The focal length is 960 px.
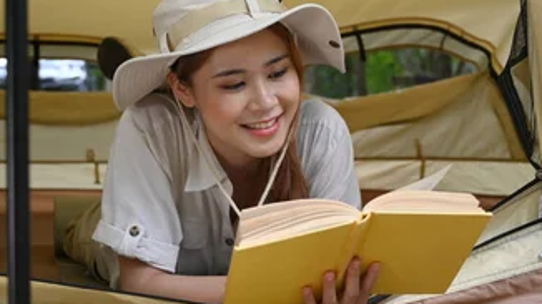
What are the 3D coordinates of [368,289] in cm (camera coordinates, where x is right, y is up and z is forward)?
(12, -16, 115)

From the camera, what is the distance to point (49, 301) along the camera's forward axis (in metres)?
1.25

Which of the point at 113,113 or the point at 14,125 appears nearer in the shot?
the point at 14,125

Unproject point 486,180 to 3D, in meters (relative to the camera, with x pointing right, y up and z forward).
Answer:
(0.54, -0.07, 2.41)

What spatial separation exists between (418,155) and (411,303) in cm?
129

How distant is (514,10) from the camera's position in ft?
7.35

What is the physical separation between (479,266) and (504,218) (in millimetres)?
168

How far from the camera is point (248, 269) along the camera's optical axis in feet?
3.36

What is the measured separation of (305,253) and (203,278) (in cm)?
27

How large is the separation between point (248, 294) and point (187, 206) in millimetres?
336

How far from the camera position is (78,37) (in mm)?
2789

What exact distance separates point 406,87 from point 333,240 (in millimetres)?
1635

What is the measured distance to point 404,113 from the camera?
2598mm

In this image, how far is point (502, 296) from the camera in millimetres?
1362

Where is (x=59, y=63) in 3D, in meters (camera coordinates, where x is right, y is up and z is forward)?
(-0.61, 0.25, 2.79)

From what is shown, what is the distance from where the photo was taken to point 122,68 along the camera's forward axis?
1.28 m

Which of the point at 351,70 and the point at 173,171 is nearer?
the point at 173,171

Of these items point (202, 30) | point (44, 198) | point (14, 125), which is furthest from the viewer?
point (44, 198)

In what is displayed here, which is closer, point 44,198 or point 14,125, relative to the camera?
point 14,125

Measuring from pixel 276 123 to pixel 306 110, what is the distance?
214mm

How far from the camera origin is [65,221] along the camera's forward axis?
209 centimetres

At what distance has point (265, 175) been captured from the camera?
1.43 metres

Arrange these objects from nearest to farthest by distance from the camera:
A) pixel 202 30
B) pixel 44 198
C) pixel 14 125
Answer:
pixel 14 125 → pixel 202 30 → pixel 44 198
